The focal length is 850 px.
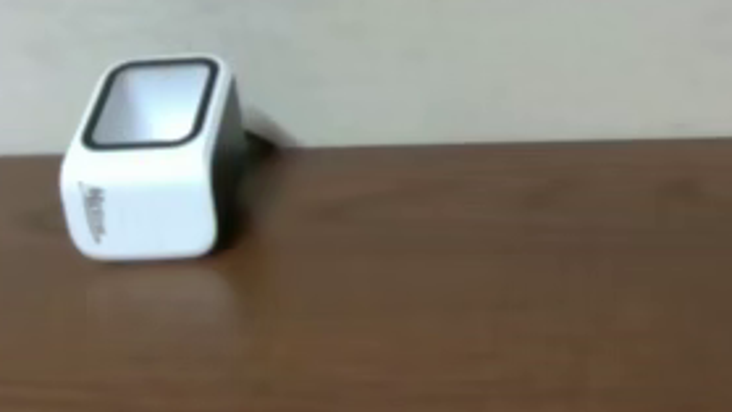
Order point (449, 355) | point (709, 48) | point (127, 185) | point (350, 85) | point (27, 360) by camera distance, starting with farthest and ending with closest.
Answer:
point (350, 85), point (709, 48), point (127, 185), point (27, 360), point (449, 355)

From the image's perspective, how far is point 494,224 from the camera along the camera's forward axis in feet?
1.657

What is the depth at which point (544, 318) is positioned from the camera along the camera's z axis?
0.414 metres

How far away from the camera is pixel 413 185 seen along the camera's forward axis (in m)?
0.565

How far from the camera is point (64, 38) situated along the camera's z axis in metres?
0.633

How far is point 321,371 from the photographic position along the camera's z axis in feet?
1.316

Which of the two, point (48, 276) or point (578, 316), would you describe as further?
point (48, 276)

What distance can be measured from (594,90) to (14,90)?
0.421 m

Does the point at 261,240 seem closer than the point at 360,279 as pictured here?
No

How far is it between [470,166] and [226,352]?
231 mm

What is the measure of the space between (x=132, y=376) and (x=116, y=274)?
105 millimetres

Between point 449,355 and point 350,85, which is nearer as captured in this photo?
point 449,355

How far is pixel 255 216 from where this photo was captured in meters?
0.552

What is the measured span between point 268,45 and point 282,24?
0.060ft

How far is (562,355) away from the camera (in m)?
0.387

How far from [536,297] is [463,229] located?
0.084 m

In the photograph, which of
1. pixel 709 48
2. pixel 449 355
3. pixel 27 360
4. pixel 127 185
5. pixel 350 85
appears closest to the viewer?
pixel 449 355

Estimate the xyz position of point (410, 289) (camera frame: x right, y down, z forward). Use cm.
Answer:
(2.5, 4.5, 45.5)

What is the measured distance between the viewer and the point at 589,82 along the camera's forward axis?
0.578 meters

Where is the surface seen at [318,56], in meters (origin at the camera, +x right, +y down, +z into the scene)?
(-0.031, -0.103, 0.605)

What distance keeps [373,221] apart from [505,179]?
0.096 metres

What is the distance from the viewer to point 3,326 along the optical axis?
0.469 m

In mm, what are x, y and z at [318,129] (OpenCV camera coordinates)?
(-32, -54, 631)
